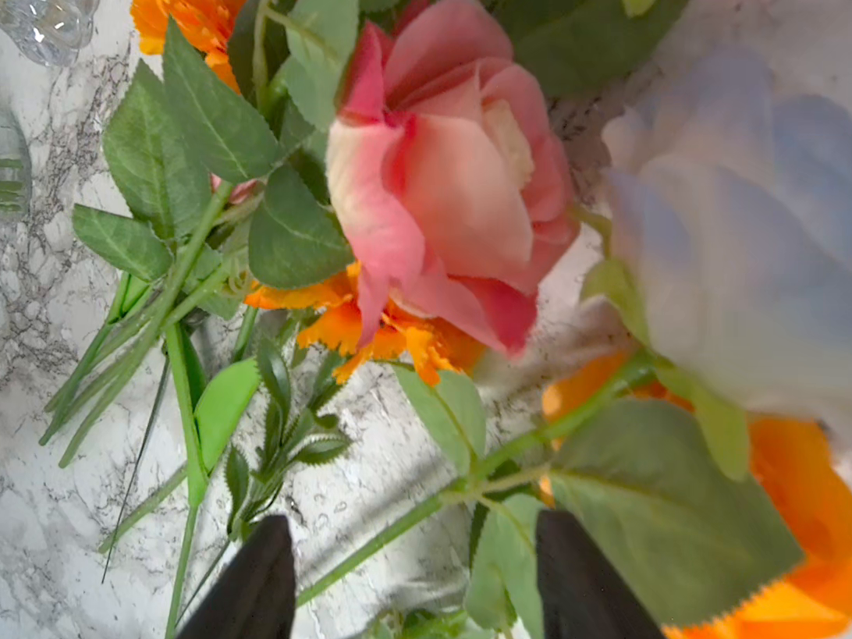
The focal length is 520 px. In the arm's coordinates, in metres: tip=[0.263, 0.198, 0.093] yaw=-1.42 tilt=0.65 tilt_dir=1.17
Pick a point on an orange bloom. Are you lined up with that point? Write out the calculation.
Orange bloom: pixel (809, 516)
Spot straight below the gripper: (555, 385)
Gap right in the image ≈ 0.062 m
Gap up in the image ≈ -0.001 m
Image right, in the arm's axes = (cos(yaw), sin(yaw)) = (cos(-1.42), sin(-1.42)) = (0.150, -0.989)
Image up, in the arm's axes = (-sin(yaw), cos(yaw)) = (0.989, 0.150)
Move = gap right × image right + gap up × image up = 0.062 × (0.150, -0.989) + (-0.001) × (0.989, 0.150) = (0.008, -0.061) m
New position = tip + move = (0.263, 0.198) + (0.008, -0.061) = (0.271, 0.137) m
Length of the move = √(0.008² + (-0.061)²) = 0.062 m
Lined up (within 0.02 m)? 0.062 ≥ 0.02, so no
